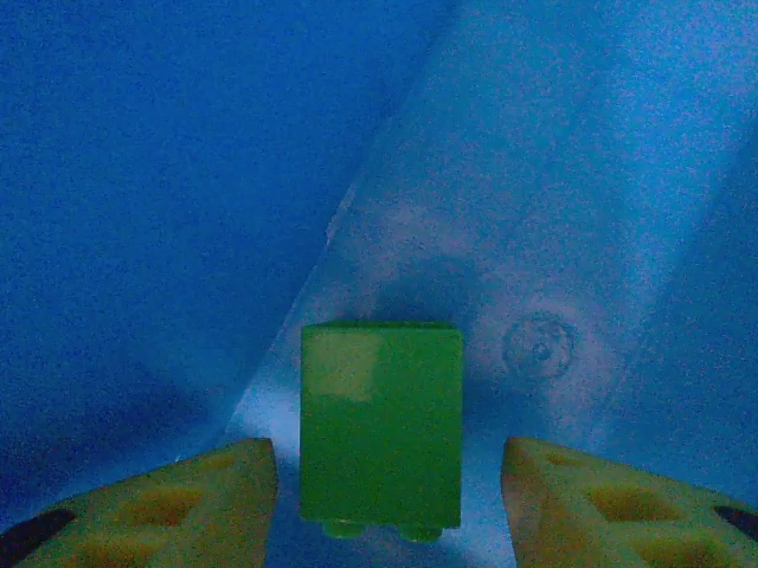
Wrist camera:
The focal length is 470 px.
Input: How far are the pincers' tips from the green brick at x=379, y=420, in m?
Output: 0.011 metres
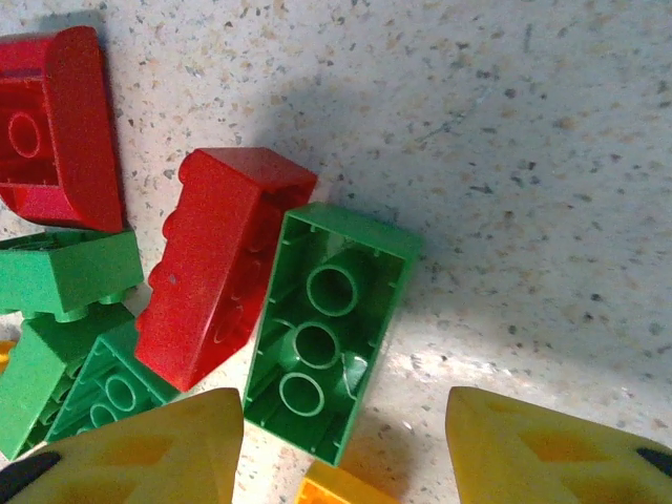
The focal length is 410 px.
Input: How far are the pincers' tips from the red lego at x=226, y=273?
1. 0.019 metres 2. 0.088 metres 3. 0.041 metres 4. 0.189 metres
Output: 3
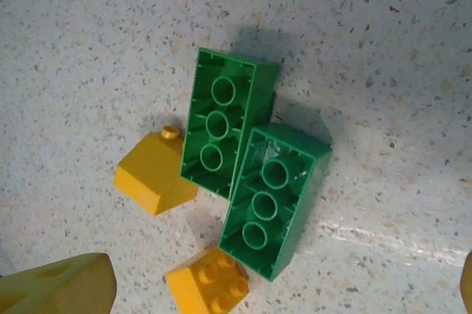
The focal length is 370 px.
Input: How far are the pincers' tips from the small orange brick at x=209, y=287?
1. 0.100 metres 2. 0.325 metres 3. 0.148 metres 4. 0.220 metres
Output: 1
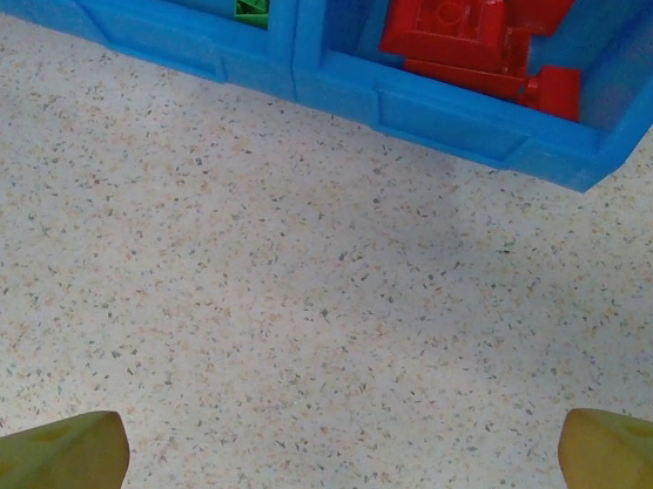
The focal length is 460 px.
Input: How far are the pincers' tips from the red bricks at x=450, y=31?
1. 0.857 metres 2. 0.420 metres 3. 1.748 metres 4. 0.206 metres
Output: 4
